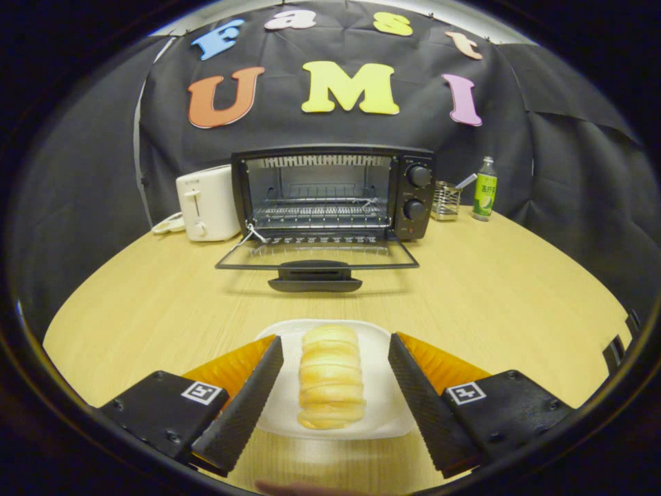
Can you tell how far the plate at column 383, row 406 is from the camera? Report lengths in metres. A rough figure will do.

Somewhere near 0.13 metres.

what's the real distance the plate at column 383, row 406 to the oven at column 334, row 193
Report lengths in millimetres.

Close to 507 millimetres.

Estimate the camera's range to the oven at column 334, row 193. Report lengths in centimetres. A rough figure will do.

Close to 54 centimetres.

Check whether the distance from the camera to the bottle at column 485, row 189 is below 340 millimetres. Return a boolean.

False

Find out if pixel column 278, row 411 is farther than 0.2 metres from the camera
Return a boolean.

False

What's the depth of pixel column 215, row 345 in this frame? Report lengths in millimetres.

About 188 millimetres.

